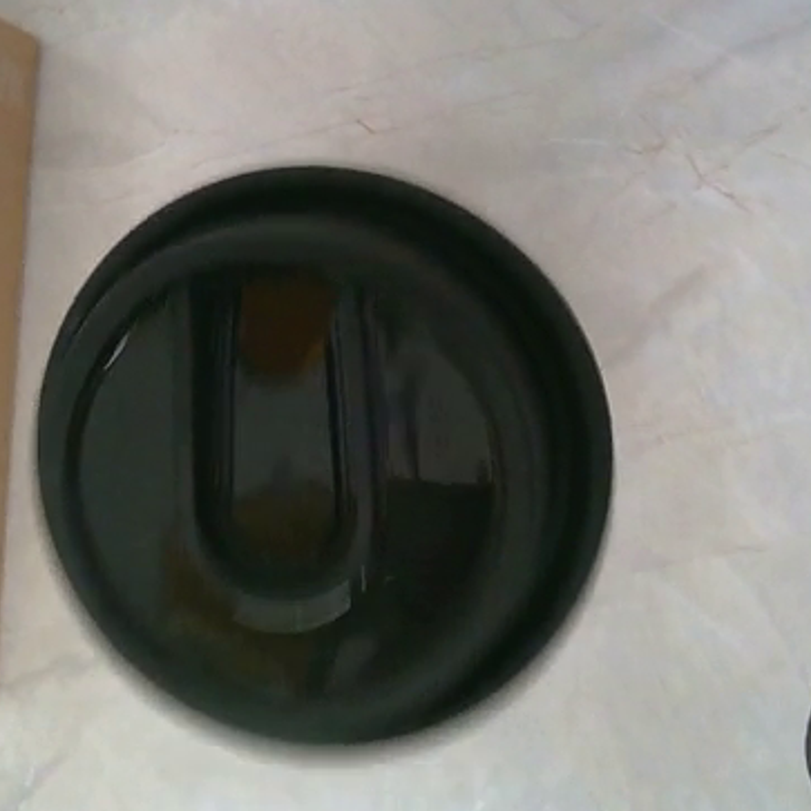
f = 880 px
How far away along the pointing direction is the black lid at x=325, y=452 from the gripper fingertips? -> Around 3.4 cm to go.
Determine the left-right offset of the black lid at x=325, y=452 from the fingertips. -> About 0.8 cm left.
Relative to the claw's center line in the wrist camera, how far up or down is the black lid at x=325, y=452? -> Jog 1.3 cm up.
